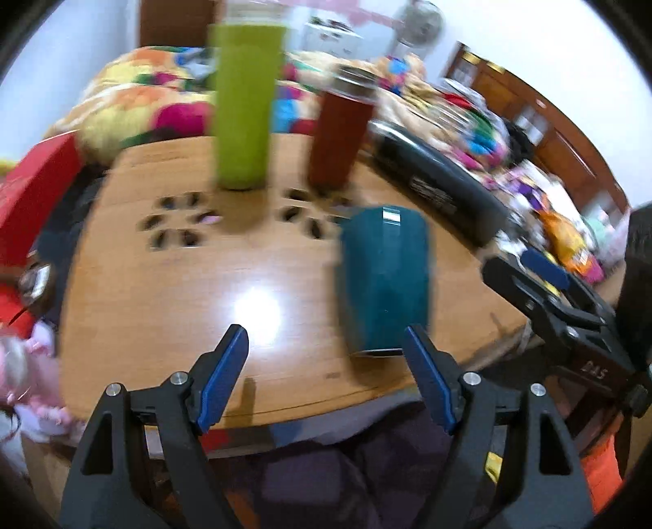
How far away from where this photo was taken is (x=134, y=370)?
12.5cm

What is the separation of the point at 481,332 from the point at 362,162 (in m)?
0.26

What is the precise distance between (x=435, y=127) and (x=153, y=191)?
0.81 metres

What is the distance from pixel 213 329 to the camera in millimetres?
160

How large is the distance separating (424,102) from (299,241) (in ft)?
2.67

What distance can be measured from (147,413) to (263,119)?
21.4cm

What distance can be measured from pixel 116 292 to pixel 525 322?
17.46 inches

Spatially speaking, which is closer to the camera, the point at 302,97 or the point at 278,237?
the point at 278,237

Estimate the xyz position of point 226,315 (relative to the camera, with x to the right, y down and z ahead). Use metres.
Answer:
(-0.072, 0.038, 0.169)

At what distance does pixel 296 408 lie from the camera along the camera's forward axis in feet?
0.47

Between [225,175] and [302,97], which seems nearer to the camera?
[225,175]

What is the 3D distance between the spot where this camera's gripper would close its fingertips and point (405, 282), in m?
0.05

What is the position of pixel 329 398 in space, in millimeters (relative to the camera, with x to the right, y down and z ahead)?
(2, 93, 153)

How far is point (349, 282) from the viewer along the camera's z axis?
0.16 m

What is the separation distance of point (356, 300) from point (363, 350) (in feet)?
0.10

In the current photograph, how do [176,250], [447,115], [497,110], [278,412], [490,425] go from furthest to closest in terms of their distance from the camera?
[497,110]
[447,115]
[176,250]
[278,412]
[490,425]

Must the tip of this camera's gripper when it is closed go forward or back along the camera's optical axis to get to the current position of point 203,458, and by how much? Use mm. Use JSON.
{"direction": "back", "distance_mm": 87}

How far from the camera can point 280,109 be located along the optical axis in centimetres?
44.8

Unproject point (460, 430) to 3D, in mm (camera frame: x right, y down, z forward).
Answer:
(35, 44, 47)

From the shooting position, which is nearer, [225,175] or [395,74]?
[225,175]

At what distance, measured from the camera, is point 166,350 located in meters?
0.14

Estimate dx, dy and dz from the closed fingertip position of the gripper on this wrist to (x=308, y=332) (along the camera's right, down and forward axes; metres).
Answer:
(-0.013, 0.015, 0.046)

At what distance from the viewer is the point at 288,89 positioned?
0.47 metres

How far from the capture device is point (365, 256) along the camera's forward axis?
151 millimetres

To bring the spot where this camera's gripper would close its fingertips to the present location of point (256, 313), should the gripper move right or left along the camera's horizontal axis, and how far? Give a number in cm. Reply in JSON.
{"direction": "left", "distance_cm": 5.0}

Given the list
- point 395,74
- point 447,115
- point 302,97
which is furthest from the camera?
point 395,74

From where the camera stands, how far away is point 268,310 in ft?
0.59
